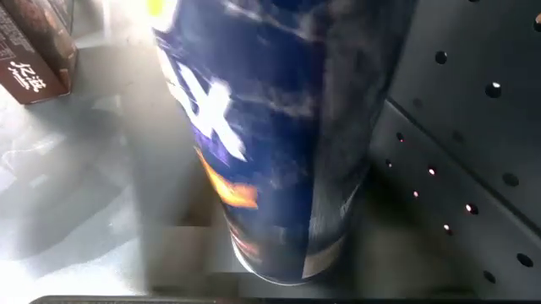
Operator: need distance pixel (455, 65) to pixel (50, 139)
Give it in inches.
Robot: About 12.0 in.
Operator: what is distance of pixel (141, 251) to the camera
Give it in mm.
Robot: About 180 mm.
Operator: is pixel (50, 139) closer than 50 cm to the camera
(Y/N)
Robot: Y.
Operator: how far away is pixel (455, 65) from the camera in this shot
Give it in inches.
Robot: About 4.1 in.
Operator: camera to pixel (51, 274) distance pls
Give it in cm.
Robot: About 17.4 cm.
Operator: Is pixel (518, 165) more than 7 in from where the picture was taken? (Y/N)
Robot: N.
